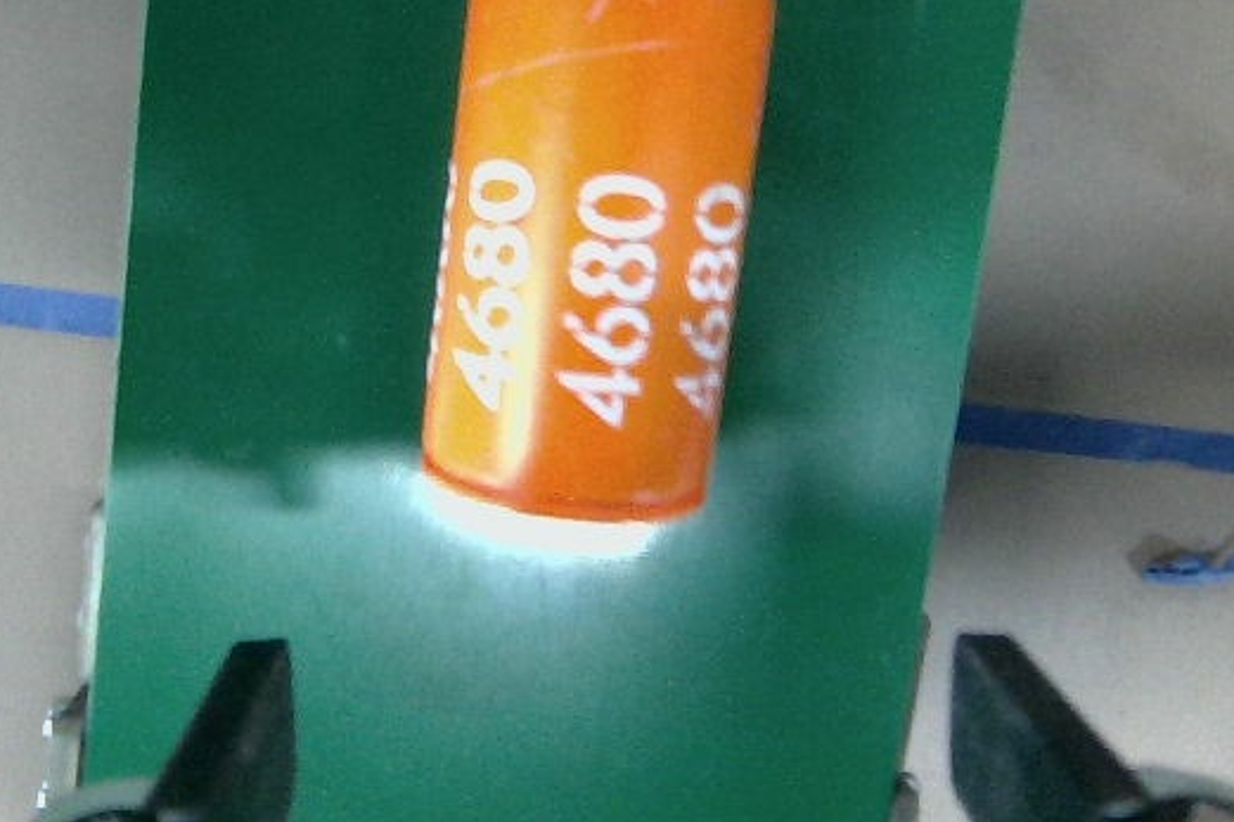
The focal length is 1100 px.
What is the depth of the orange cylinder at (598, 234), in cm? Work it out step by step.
Real size ≈ 4.5 cm
Edge pixels: (446, 217), (740, 251)
Size in the image = sqrt((740 - 446)^2 + (251 - 217)^2) = 296 px
Depth = focal length * real size / size in the image = 1100 * 4.5 / 296 = 16.7 cm
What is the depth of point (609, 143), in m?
0.153
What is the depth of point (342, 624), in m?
0.197
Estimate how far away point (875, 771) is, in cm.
20.5
